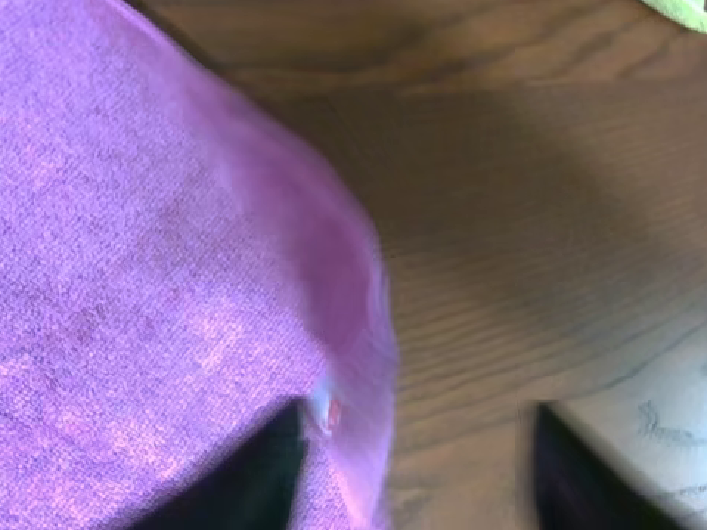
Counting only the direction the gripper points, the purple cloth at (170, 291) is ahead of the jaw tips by 9.3 cm.
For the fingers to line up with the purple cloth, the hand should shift 9.7 cm left.
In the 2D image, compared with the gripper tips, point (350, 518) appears lower.
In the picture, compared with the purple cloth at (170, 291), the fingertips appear lower.
